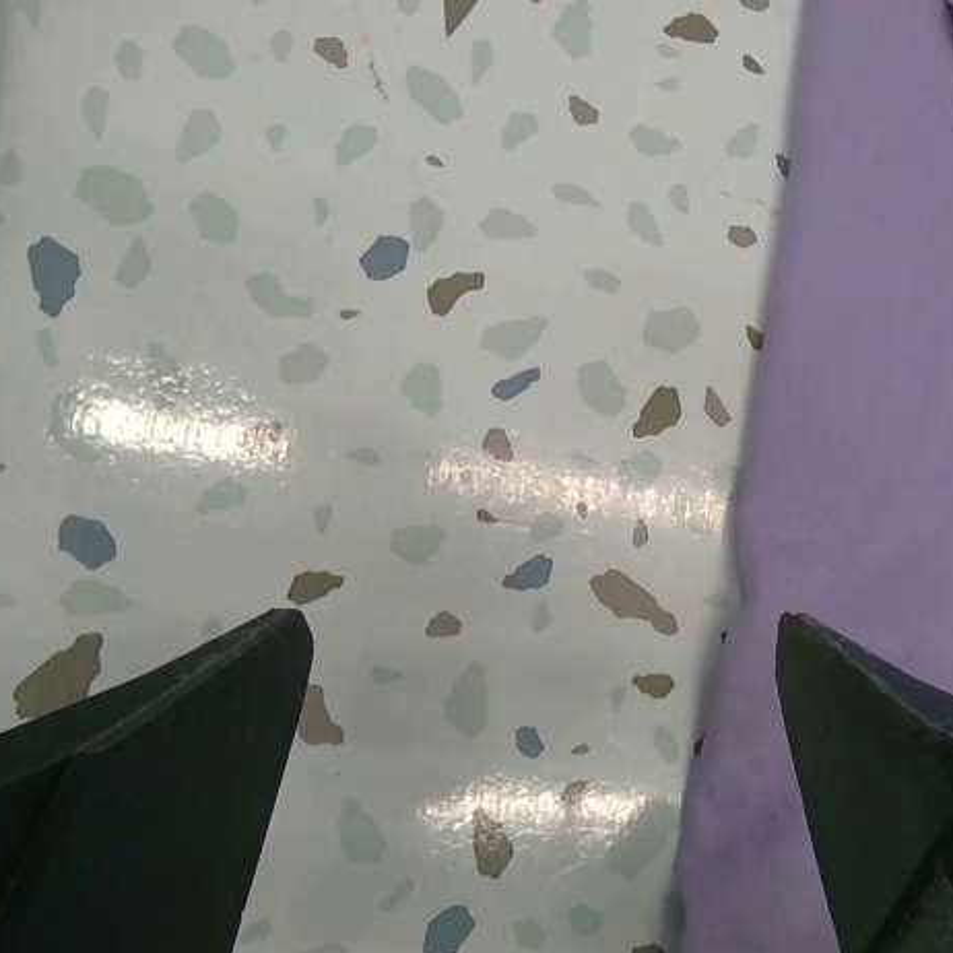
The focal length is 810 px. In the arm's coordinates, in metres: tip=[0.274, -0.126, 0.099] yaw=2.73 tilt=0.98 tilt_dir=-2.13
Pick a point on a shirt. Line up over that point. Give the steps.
Shirt: pixel (943, 413)
Going straight down, the gripper lands at: (484, 622)
Gap right in the image ≈ 0.156 m
Gap up in the image ≈ 0.070 m
Image right, in the arm's axes = (cos(yaw), sin(yaw)) = (cos(2.73), sin(2.73)) = (-0.916, 0.400)
Image up, in the arm's axes = (-sin(yaw), cos(yaw)) = (-0.400, -0.916)
Move = gap right · image right + gap up · image up = 0.156 · (-0.916, 0.400) + 0.070 · (-0.400, -0.916) = (-0.171, -0.002) m
New position = tip + move = (0.274, -0.126) + (-0.171, -0.002) = (0.103, -0.128) m
Distance to move = √((-0.171)² + (-0.002)²) = 0.171 m
Lined up to begin with (within 0.02 m)? 0.171 ≥ 0.02, so no
